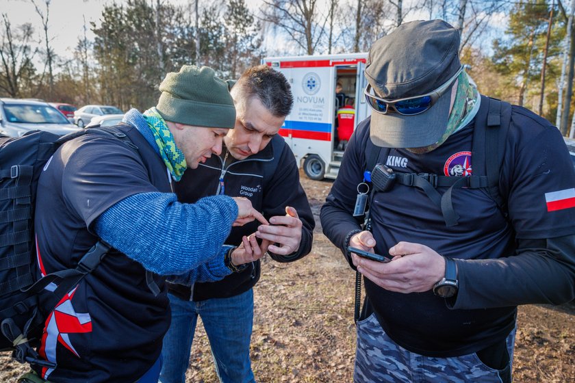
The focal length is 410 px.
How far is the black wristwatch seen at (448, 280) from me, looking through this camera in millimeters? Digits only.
855

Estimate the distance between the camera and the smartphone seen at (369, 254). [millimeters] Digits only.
918

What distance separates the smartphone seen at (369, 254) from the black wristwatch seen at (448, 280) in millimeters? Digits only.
169

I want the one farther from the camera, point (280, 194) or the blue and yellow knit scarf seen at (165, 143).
point (280, 194)

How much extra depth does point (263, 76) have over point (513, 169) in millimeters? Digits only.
327

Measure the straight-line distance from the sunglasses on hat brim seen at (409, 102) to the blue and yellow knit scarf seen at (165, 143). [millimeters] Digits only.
567

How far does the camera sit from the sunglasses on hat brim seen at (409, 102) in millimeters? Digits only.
955

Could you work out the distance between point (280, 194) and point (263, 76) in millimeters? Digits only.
366

